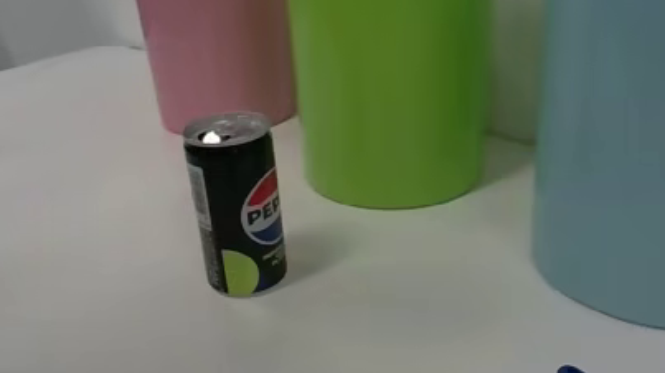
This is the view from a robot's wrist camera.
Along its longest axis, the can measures 112 mm.
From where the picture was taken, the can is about 364 mm away.
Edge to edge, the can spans 51 mm.
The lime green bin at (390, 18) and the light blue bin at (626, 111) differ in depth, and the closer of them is the light blue bin.
